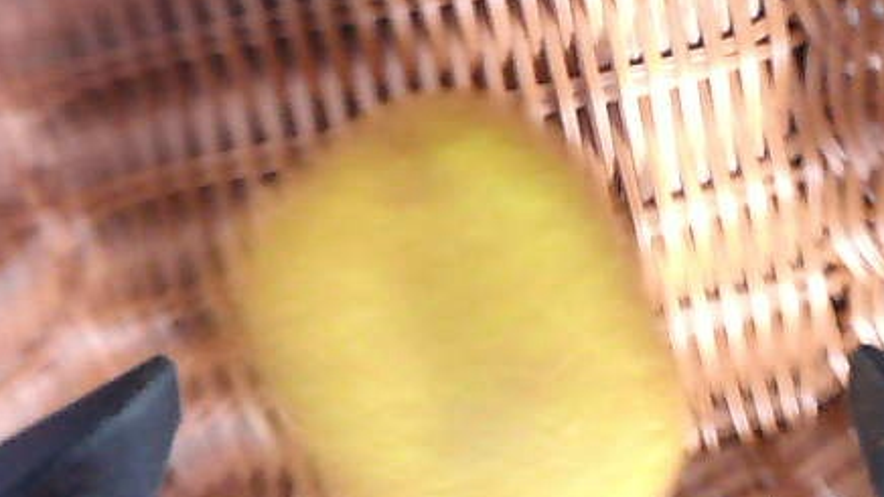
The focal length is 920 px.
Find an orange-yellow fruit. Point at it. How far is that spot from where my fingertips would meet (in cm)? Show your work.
Where the fingertips would meet: at (525, 376), depth ≈ 12.3 cm
Orange-yellow fruit: at (465, 347), depth ≈ 11.6 cm
Ahead = object depth − fingertip depth = 11.6 − 12.3 = -0.7 cm
Right of the fingertips ≈ -0.8 cm
Down from the fingertips ≈ -0.5 cm
Distance = √(ahead² + right² + down²) = √((-0.7)² + (-0.8)² + (-0.5)²) = 1.2 cm
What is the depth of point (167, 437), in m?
0.119
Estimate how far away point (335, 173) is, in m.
0.120
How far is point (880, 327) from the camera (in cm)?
16.0
